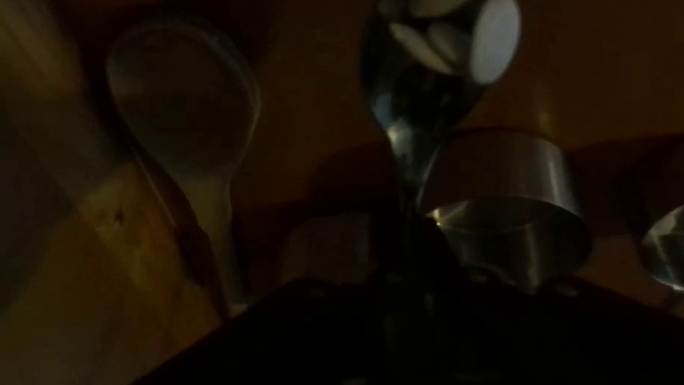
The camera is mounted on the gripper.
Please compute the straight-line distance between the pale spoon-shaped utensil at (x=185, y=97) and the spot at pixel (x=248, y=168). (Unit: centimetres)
roughly 5.2 cm
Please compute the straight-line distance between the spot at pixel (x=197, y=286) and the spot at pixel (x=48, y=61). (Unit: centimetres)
roughly 17.4 cm
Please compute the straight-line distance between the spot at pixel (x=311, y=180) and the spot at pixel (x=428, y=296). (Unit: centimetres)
roughly 12.4 cm
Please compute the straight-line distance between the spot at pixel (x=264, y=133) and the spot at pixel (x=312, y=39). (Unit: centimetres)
roughly 5.0 cm
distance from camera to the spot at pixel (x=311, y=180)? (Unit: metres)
roughly 0.241 m
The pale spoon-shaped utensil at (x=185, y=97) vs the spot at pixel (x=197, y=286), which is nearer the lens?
the pale spoon-shaped utensil at (x=185, y=97)
